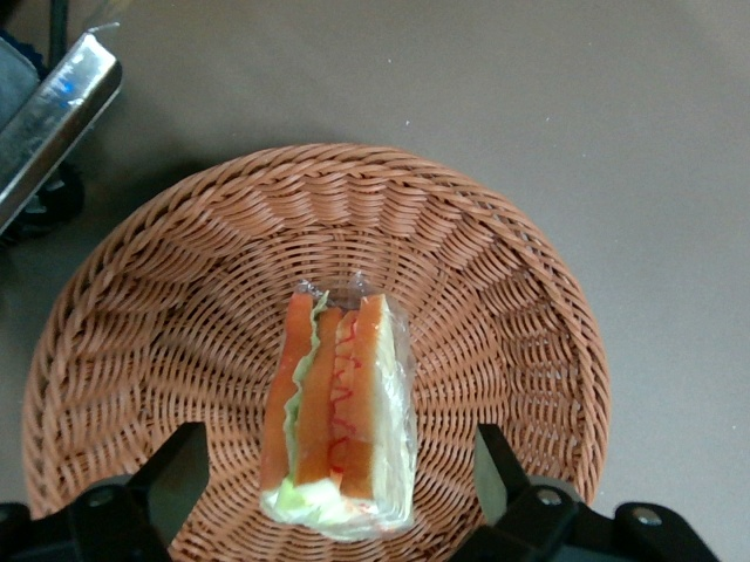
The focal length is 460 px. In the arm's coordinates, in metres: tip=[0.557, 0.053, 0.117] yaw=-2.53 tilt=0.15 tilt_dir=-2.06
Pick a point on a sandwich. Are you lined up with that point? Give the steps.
Sandwich: pixel (342, 409)
Spot straight below the gripper: (344, 432)
Offset right in the image ~ 0.000 m
Offset up in the image ~ 0.005 m
Image right, in the arm's axes = (cos(yaw), sin(yaw)) = (cos(-2.53), sin(-2.53)) = (-0.819, -0.574)
Image up, in the arm's axes = (-sin(yaw), cos(yaw)) = (0.574, -0.819)
Move = offset right * image right + offset up * image up = 0.000 * (-0.819, -0.574) + 0.005 * (0.574, -0.819) = (0.003, -0.004) m
Target = tip + move = (0.557, 0.053) + (0.003, -0.004) = (0.560, 0.049) m
Length of the move = sqrt(0.003**2 + (-0.004)**2) = 0.005 m
Lined up (within 0.02 m)? 0.005 < 0.02, so yes
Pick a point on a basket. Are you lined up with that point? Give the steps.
Basket: pixel (503, 303)
Spot straight below the gripper: (344, 432)
Offset right in the image ~ 0.098 m
Offset up in the image ~ 0.032 m
Image right, in the arm's axes = (cos(yaw), sin(yaw)) = (cos(-2.53), sin(-2.53)) = (-0.819, -0.574)
Image up, in the arm's axes = (-sin(yaw), cos(yaw)) = (0.574, -0.819)
Move = offset right * image right + offset up * image up = 0.098 * (-0.819, -0.574) + 0.032 * (0.574, -0.819) = (-0.062, -0.082) m
Target = tip + move = (0.557, 0.053) + (-0.062, -0.082) = (0.495, -0.029) m
Length of the move = sqrt((-0.062)**2 + (-0.082)**2) = 0.103 m
Lined up (within 0.02 m)? 0.103 >= 0.02, so no
